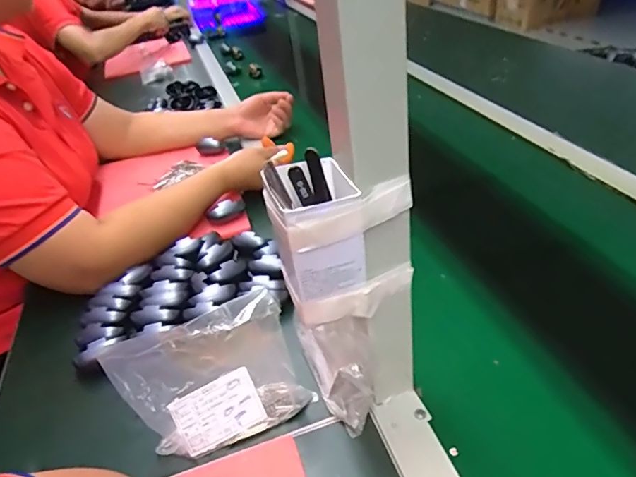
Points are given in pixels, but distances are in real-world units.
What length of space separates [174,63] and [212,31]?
11.25 inches

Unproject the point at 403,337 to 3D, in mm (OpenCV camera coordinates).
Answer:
(69, 80, 386)

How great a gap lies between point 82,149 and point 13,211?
0.252 metres

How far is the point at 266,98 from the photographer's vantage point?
900 mm

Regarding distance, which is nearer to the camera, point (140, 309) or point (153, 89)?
point (140, 309)

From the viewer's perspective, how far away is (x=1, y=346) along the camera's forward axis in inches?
25.91

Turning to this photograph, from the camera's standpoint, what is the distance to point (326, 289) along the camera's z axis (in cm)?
33.2

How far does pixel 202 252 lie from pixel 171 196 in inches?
3.81

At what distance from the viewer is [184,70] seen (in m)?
1.396

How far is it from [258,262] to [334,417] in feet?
0.712

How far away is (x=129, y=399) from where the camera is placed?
15.53 inches

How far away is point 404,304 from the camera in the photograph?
0.371 meters

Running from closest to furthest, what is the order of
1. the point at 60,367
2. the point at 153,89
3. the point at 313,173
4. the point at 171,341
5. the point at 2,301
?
the point at 313,173, the point at 171,341, the point at 60,367, the point at 2,301, the point at 153,89

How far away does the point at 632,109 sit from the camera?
135.8 cm

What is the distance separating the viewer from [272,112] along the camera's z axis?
906 mm

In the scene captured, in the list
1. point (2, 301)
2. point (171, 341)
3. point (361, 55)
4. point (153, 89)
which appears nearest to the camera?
point (361, 55)

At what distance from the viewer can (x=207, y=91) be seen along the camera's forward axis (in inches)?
43.79

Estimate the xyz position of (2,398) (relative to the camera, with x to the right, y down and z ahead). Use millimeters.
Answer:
(-327, 166, 499)

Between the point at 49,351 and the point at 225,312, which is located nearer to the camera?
the point at 225,312

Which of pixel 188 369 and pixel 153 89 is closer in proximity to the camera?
pixel 188 369

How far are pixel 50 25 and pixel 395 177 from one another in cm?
132.5

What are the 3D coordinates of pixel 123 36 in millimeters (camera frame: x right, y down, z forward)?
(-539, -562, 1337)

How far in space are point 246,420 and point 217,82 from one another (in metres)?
1.354
